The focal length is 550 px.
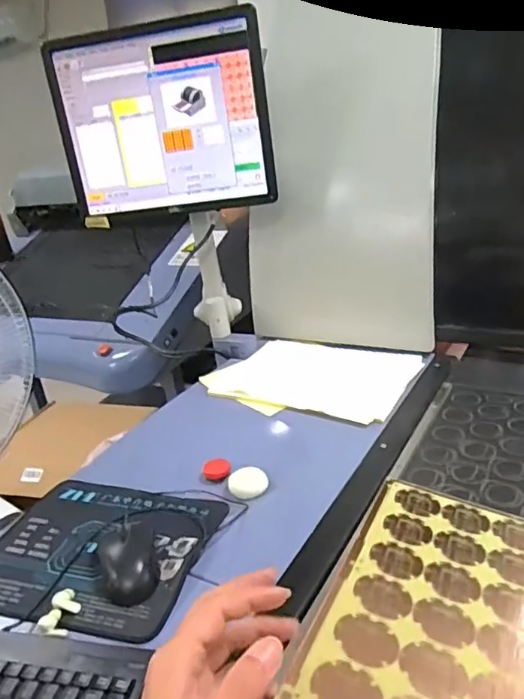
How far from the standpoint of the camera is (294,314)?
3.601 feet

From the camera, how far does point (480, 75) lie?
91.1 centimetres

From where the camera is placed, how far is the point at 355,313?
104.9 cm

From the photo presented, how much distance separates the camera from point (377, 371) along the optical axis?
993mm

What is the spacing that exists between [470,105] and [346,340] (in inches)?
17.99

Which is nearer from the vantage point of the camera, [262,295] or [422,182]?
[422,182]

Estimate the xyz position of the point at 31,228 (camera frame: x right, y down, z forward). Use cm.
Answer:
(-103.5, -54.2, 247.0)

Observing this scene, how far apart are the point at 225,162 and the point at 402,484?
2.127ft

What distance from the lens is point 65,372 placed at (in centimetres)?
166.5

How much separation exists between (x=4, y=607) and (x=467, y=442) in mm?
580

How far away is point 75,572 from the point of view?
58.6cm

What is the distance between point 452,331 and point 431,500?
49.3 centimetres

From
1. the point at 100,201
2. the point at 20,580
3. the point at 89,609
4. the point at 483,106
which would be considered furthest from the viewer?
the point at 100,201

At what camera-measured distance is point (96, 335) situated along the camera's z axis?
1.728m

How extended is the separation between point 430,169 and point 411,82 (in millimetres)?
180

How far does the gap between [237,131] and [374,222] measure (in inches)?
11.30

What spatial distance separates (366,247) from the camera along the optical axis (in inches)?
39.49

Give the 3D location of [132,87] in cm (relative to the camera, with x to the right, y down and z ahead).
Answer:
(-21.9, -44.3, 93.3)

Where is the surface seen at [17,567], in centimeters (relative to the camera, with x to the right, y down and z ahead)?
(-27.2, 24.3, 60.6)

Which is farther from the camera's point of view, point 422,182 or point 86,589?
point 422,182

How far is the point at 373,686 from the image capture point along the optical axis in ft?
1.147

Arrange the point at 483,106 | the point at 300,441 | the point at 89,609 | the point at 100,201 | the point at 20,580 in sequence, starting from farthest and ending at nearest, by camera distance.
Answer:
the point at 100,201 → the point at 483,106 → the point at 300,441 → the point at 20,580 → the point at 89,609
